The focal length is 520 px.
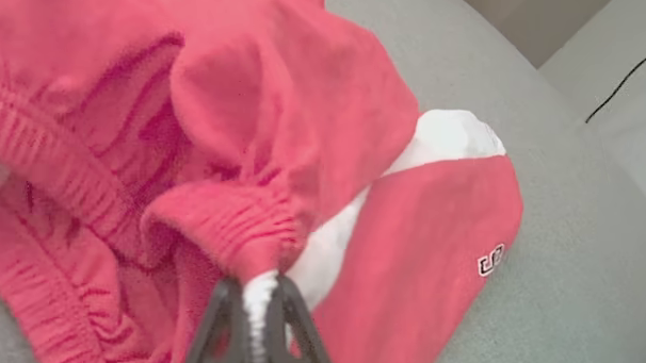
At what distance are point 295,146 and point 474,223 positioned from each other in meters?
0.165

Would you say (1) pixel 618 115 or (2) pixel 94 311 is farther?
(1) pixel 618 115

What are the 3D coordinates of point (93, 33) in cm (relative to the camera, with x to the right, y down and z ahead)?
(-5.9, -3.8, 13.3)

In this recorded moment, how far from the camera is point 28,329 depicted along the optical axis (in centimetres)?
12.5

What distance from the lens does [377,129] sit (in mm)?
201

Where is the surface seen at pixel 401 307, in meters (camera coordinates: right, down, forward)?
(0.030, 0.049, 0.204)

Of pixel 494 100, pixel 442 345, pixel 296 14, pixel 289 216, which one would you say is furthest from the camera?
pixel 494 100

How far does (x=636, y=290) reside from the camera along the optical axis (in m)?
0.442

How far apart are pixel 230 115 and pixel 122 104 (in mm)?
31

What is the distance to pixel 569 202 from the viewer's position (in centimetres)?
43.8

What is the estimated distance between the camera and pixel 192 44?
138 mm

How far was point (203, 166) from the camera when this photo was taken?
0.445 feet

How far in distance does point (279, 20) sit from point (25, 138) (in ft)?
0.292

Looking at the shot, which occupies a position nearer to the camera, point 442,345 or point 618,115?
point 442,345

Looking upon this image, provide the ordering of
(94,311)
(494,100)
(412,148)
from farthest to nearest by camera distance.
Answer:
(494,100), (412,148), (94,311)

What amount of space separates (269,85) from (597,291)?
1.117 ft

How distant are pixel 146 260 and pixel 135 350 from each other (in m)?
0.025

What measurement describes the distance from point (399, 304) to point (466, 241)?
0.224ft

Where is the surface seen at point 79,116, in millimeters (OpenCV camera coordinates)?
(-64, -17, 133)

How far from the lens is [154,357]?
130 millimetres

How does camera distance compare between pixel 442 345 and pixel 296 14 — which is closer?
pixel 296 14

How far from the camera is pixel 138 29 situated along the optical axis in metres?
0.140

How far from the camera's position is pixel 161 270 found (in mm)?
142
